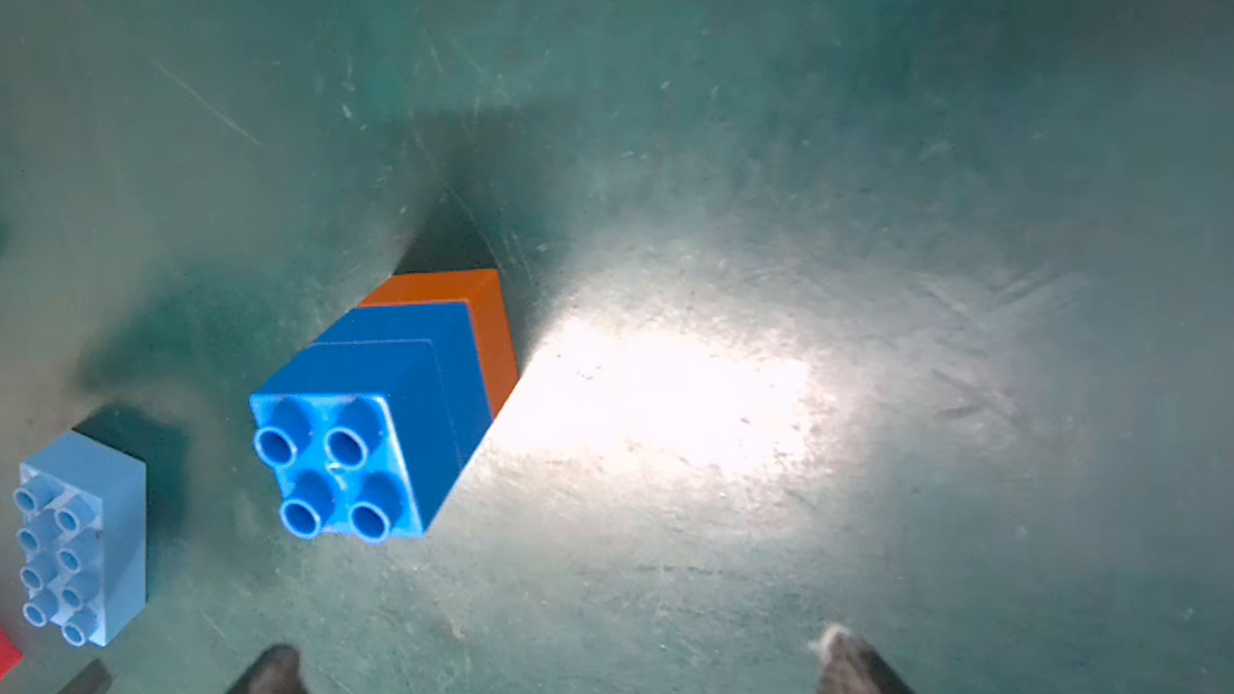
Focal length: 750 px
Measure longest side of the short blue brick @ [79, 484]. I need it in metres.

approximately 0.069 m

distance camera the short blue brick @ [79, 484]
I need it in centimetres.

approximately 24.6 cm

